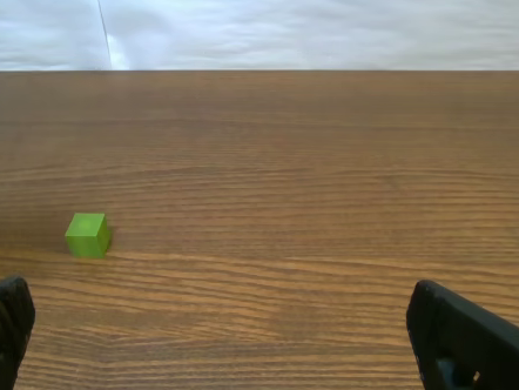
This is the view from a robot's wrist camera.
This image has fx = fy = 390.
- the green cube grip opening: 4 cm
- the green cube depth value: 31 cm
